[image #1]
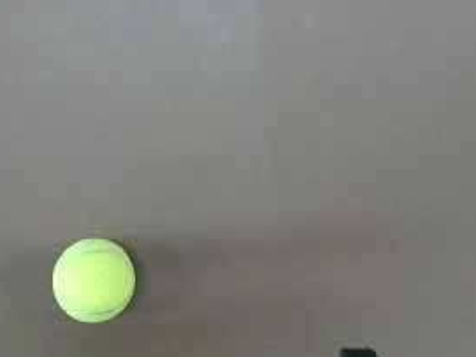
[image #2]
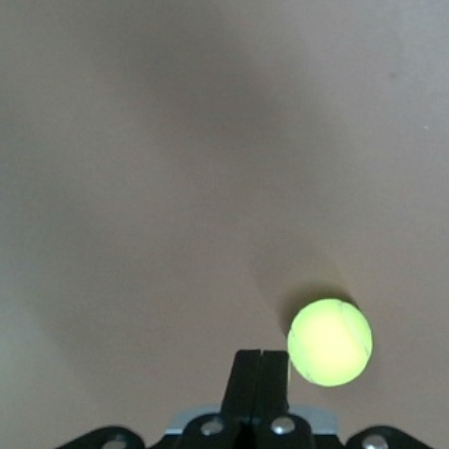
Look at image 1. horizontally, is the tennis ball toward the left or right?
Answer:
left
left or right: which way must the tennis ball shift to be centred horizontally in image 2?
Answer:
left
